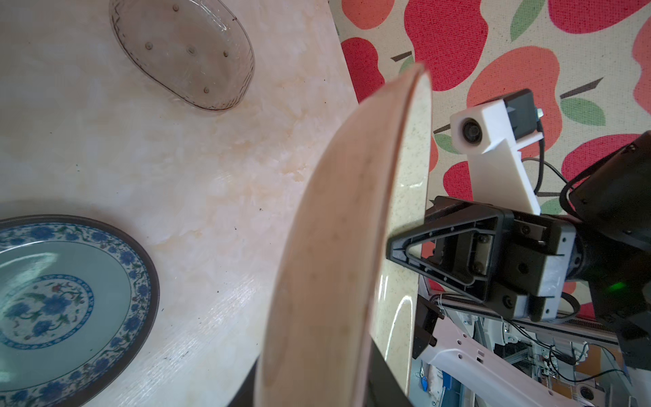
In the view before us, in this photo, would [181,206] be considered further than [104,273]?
Yes

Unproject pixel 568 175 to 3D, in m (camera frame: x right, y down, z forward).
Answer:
(0.459, -0.040, 0.421)

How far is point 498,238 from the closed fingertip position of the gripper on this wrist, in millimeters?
146

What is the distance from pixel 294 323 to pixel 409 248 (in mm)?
126

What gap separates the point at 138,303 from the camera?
226 millimetres

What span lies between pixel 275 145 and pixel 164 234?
189 millimetres

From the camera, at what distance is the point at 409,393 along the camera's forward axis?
0.597 metres

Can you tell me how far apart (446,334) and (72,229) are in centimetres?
47.3

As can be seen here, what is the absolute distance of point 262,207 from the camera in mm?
337

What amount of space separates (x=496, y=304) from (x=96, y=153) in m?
0.363

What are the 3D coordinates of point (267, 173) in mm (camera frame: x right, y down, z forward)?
(-81, -37, 346)

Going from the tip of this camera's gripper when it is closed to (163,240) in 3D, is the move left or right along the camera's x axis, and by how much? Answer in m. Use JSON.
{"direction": "left", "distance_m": 0.172}

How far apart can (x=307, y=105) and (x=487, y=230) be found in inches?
13.58

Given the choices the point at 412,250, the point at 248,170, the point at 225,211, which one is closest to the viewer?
the point at 412,250

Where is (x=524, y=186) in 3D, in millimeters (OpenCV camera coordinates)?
(147, -9, 164)

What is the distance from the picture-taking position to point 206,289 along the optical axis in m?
0.277

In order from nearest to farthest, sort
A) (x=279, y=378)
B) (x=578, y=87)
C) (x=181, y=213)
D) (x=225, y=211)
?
(x=279, y=378), (x=181, y=213), (x=225, y=211), (x=578, y=87)

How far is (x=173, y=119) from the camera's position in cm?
26.6

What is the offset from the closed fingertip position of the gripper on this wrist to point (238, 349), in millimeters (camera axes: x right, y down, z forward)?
(-107, 134, 205)

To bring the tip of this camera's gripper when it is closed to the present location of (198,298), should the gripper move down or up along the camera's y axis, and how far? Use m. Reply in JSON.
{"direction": "down", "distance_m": 0.059}

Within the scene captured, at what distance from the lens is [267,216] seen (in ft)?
1.117

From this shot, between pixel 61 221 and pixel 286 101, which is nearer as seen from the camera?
pixel 61 221

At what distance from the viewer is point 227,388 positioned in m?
0.286

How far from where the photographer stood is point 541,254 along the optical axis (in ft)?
0.480

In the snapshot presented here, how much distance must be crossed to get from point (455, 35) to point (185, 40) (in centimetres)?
45.9

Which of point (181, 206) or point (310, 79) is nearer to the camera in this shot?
point (181, 206)

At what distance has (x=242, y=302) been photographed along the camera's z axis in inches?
12.09
